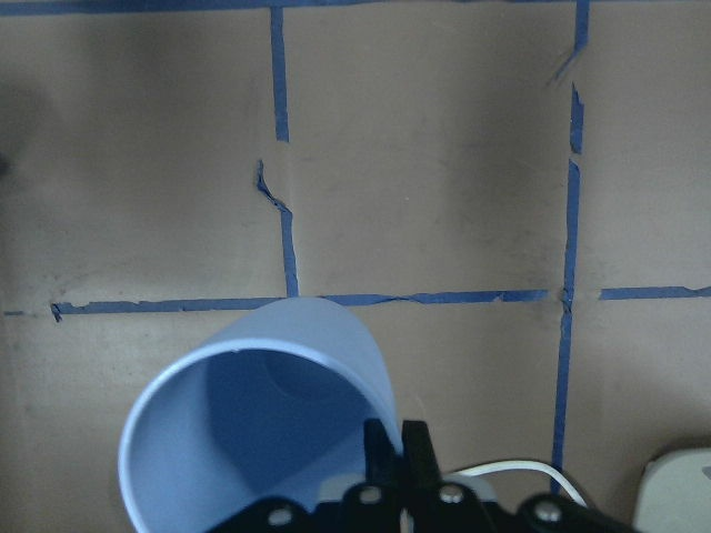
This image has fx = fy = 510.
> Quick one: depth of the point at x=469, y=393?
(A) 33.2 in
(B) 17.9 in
(B)
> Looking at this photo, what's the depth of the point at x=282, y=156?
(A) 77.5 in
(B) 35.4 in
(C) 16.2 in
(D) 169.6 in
(C)
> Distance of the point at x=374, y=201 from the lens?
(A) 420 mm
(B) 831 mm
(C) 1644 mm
(A)
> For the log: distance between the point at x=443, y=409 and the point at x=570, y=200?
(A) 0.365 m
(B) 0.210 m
(B)
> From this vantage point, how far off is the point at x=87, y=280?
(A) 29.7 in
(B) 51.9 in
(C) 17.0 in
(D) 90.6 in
(C)
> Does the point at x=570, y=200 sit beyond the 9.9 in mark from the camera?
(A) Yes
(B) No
(A)
